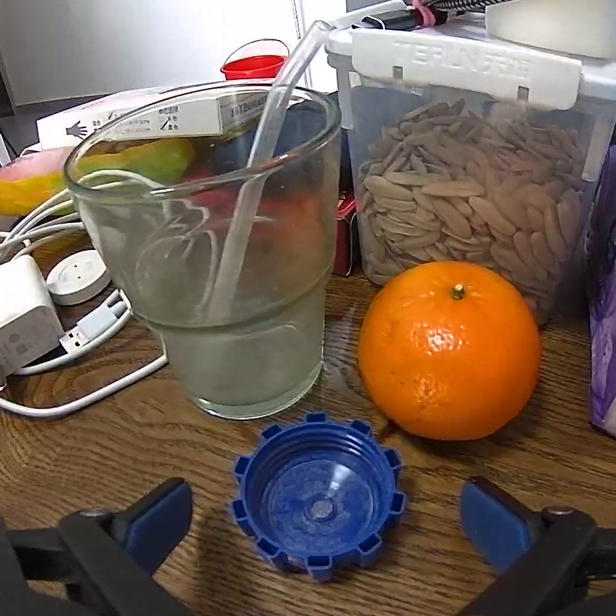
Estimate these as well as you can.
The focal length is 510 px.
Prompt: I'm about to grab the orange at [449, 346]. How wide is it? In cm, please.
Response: 6.4 cm

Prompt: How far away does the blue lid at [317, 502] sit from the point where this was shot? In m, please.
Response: 0.158 m

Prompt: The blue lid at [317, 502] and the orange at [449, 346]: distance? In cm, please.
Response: 6.5 cm

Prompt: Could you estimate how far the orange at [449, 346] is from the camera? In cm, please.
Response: 15.6 cm

